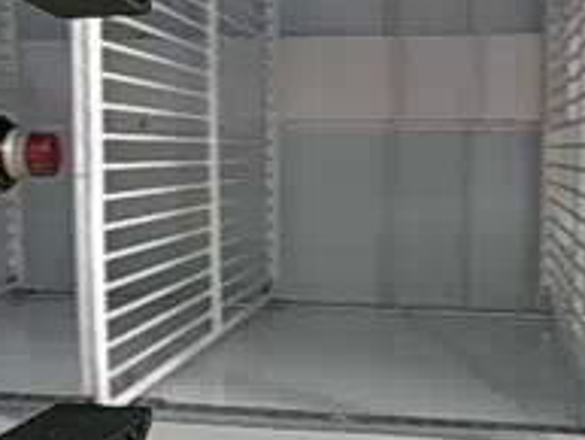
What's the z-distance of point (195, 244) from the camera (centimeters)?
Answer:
71.8 centimeters
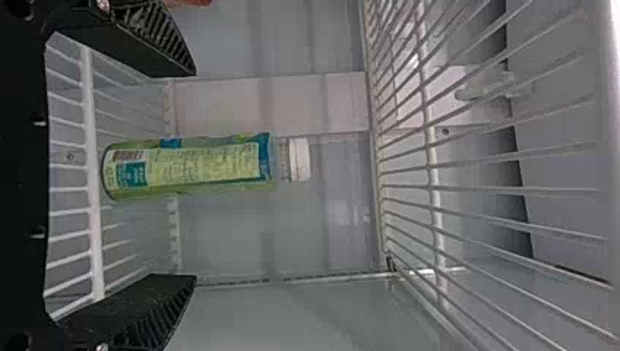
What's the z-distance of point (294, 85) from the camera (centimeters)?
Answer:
43.4 centimeters
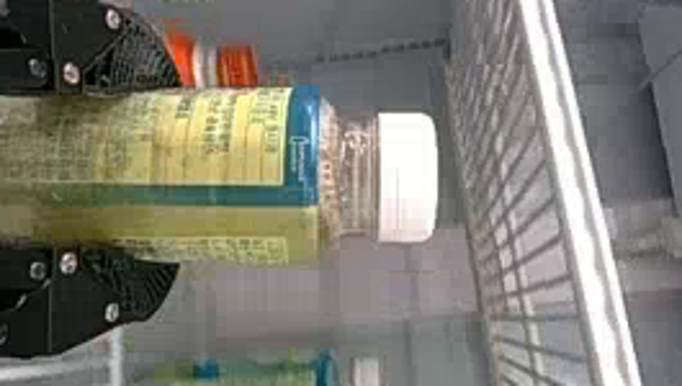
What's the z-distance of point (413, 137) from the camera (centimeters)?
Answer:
16.4 centimeters
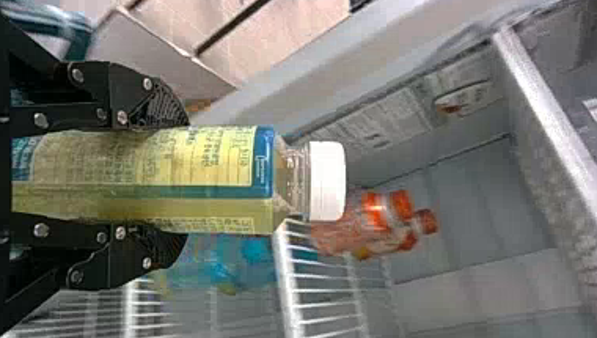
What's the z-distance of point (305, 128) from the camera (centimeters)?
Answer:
45.9 centimeters
